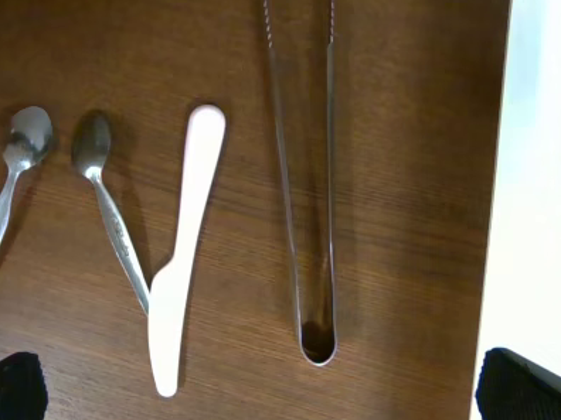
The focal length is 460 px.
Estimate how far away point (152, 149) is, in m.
0.282
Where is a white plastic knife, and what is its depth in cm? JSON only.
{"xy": [170, 283], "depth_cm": 27.7}
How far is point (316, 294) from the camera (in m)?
0.272
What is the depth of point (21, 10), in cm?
29.1
